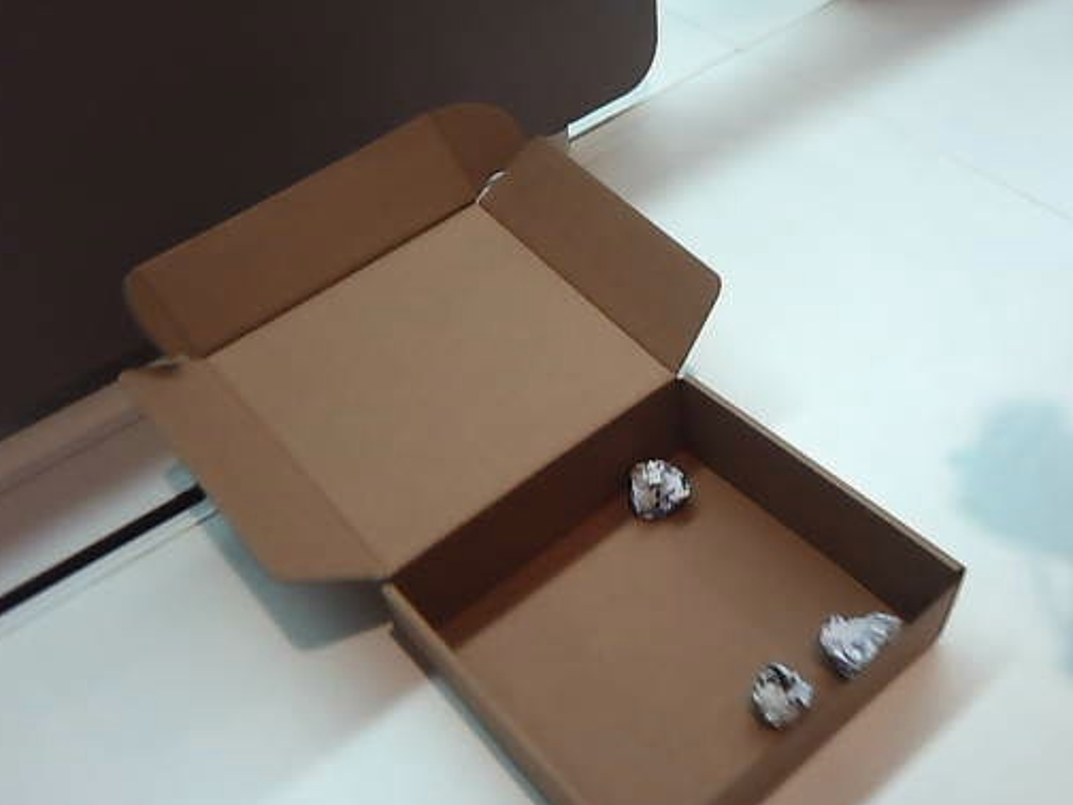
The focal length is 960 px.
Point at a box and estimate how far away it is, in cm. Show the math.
Position in the image: (416, 384)
Endpoints: (281, 193), (800, 759)
Size in pixels = √((800 - 281)² + (759 - 193)²) = 768 px
Real size ≈ 41.6 cm
Distance = focal length × real size / size in pixels = 960 × 41.6 / 768 = 52.0 cm
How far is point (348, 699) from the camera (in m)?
0.500
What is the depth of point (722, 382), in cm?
60.9
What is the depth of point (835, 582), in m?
0.513
